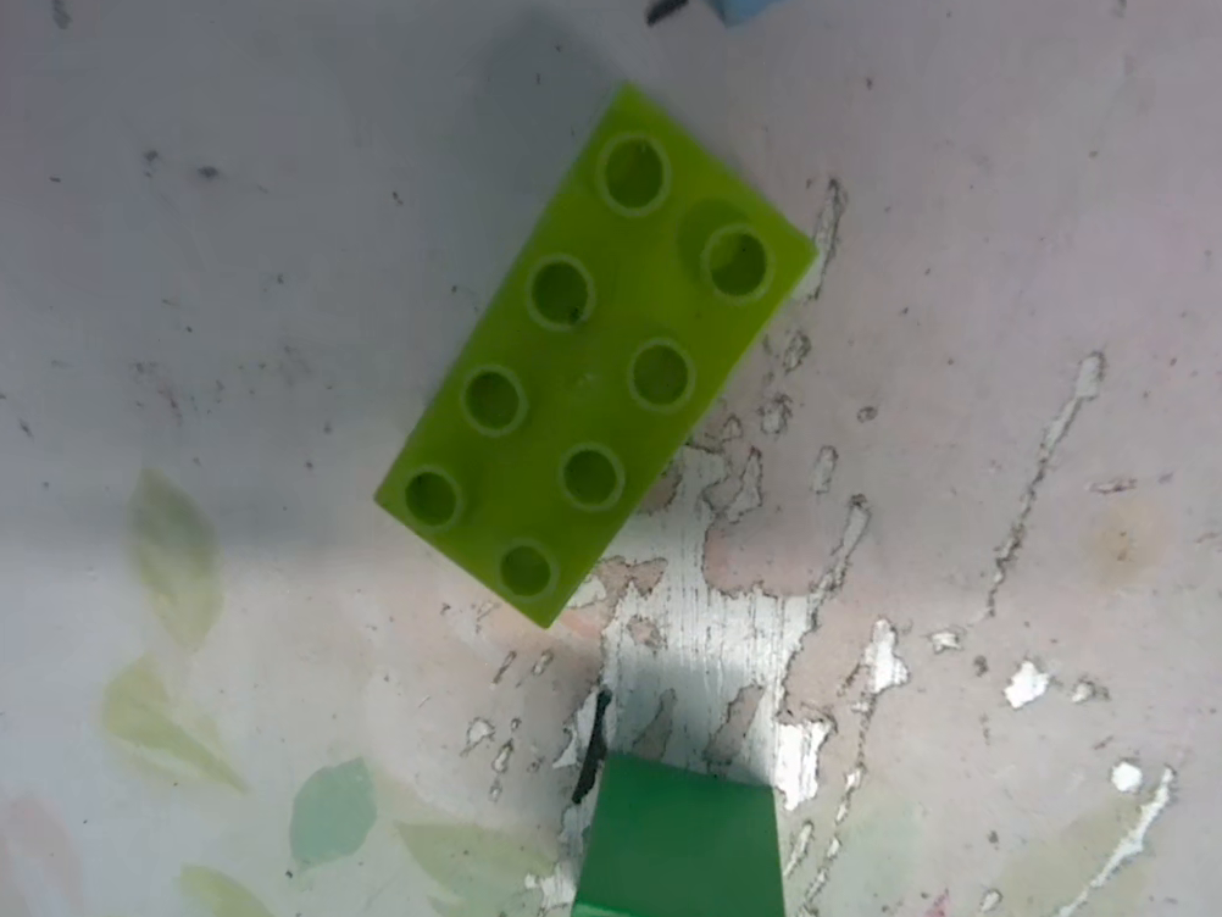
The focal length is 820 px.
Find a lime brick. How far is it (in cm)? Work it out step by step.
Position in the image: (659, 265)
Opposite edges: (444, 553), (723, 166)
Apparent size = √((723 - 444)² + (553 - 166)²) = 477 px
True size ≈ 6.3 cm
Distance = focal length × true size / apparent size = 820 × 6.3 / 477 = 10.8 cm
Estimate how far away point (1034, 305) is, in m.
0.122
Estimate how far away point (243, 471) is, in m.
0.141
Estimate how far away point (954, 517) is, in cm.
13.2
